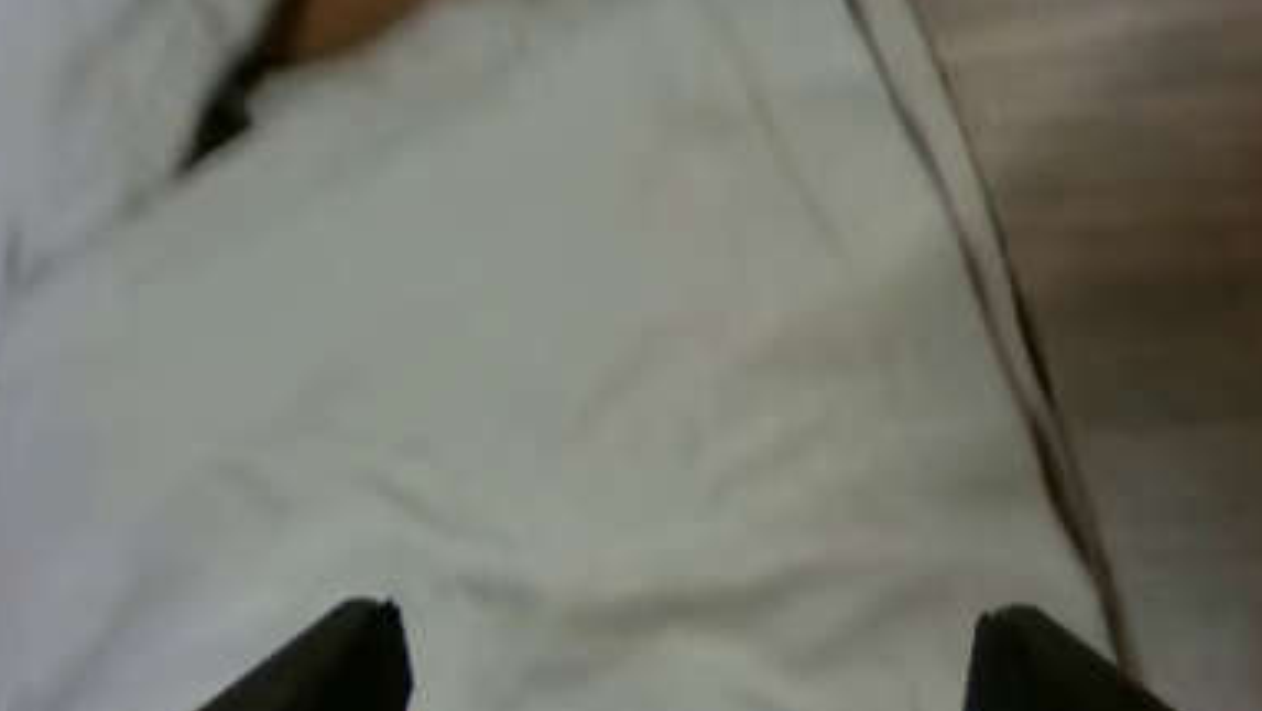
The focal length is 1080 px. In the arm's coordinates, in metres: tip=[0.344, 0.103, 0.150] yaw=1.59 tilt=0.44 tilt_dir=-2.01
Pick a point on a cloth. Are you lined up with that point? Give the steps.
Cloth: pixel (543, 365)
Spot straight below the gripper: (972, 270)
Gap right in the image ~ -0.111 m
Gap up in the image ~ -0.038 m
Image right, in the arm's axes = (cos(yaw), sin(yaw)) = (cos(1.59), sin(1.59)) = (-0.019, 1.000)
Image up, in the arm's axes = (-sin(yaw), cos(yaw)) = (-1.000, -0.019)
Move = gap right * image right + gap up * image up = -0.111 * (-0.019, 1.000) + (-0.038) * (-1.000, -0.019) = (0.040, -0.110) m
New position = tip + move = (0.344, 0.103) + (0.040, -0.110) = (0.384, -0.007) m
Distance to move = sqrt(0.040**2 + (-0.110)**2) = 0.117 m
Lined up (within 0.02 m)? 0.117 >= 0.02, so no
